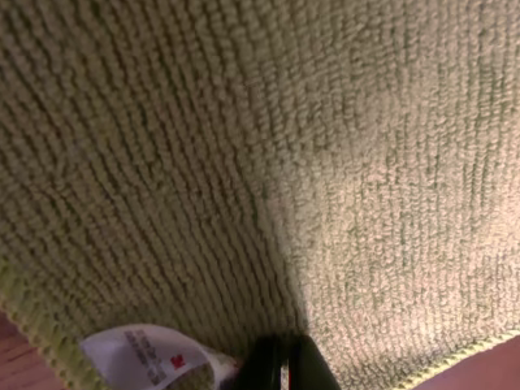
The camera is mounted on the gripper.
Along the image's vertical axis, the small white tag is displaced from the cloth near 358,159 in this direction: down.
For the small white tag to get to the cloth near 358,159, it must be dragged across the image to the right.
